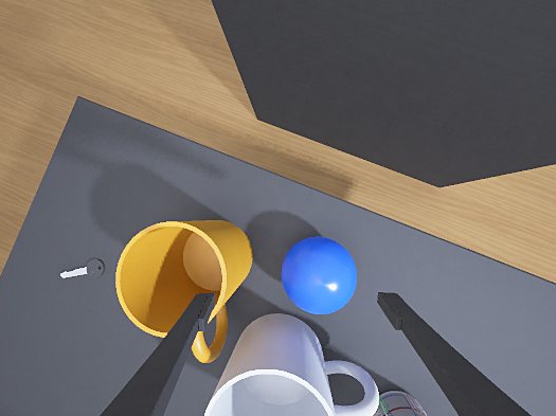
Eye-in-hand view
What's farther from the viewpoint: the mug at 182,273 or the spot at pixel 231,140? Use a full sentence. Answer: Comparing how far the mug at 182,273 and the spot at pixel 231,140 are from the camera, the farther is the spot at pixel 231,140.
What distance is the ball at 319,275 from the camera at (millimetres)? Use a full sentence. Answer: Seen from the camera, the ball at 319,275 lies at a depth of 191 millimetres.
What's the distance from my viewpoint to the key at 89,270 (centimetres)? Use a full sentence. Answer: The distance from the camera to the key at 89,270 is 27.0 centimetres.
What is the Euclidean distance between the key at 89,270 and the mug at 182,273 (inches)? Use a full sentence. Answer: The actual distance between the key at 89,270 and the mug at 182,273 is close to 4.3 inches.
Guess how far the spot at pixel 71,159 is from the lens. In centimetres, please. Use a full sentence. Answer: From the viewpoint of this photo, the spot at pixel 71,159 is 28.0 centimetres away.
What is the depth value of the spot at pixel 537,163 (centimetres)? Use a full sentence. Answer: The estimated depth of the spot at pixel 537,163 from the camera is 54.9 centimetres.
